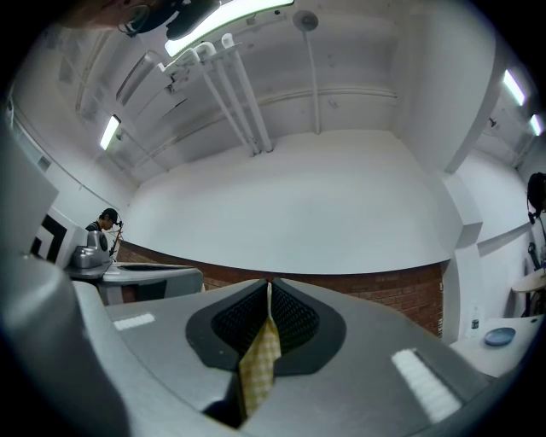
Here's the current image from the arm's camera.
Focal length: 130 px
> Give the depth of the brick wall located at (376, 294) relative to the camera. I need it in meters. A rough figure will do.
0.7
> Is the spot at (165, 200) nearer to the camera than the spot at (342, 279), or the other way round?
spot at (342, 279)
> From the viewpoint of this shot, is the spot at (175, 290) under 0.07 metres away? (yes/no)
No.
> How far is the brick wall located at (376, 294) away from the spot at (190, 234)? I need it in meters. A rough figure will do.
1.8
